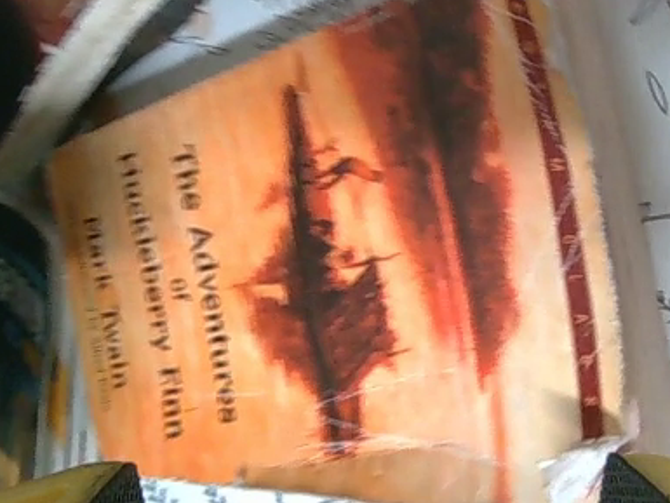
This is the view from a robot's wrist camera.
1. How much distance lies between pixel (x=608, y=427) and pixel (x=160, y=496), point to point? (Unit: metres) No need to be exact.
0.19
2. How much distance lies between pixel (x=354, y=288) and pixel (x=385, y=140), point to point? (Unit: metres) No need to be exact.
0.03
3. How much distance lies between pixel (x=204, y=441) and pixel (x=357, y=317), point to point? (Unit: metres) No need to be exact.
0.07
4. Order pixel (x=357, y=317) and pixel (x=160, y=496) by distance to the camera: which is closest?
pixel (x=357, y=317)
5. Give me the range from the camera to pixel (x=204, y=441). (Unit: metres) No need to be exact.
0.19
6. i need the depth for pixel (x=608, y=427)
(Unit: metres) No need to be exact.
0.11
7. Distance of pixel (x=592, y=329) from the lens? (Unit: metres) No need to be exact.
0.12
